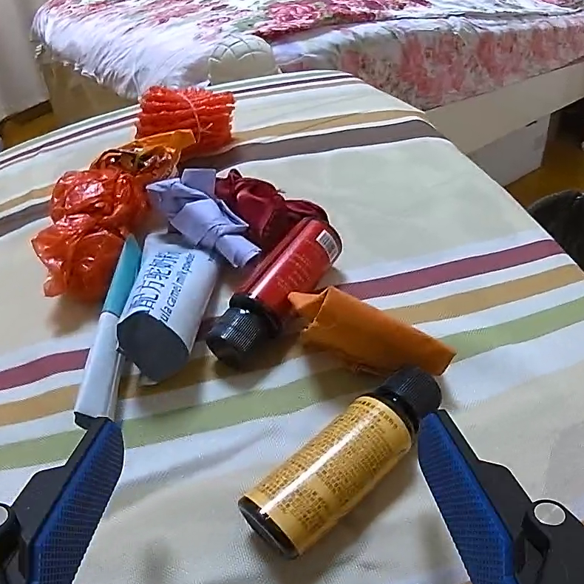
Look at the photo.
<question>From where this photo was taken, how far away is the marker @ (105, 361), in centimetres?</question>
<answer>Depth: 15.7 centimetres.</answer>
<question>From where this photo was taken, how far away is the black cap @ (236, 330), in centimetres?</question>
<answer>Depth: 16.1 centimetres.</answer>
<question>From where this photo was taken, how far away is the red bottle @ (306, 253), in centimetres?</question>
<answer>Depth: 18.0 centimetres.</answer>
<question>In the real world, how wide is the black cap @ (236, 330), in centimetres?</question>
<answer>The black cap @ (236, 330): about 1.8 centimetres.</answer>
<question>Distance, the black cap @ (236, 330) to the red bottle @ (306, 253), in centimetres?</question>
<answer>About 4.4 centimetres, straight-line.</answer>
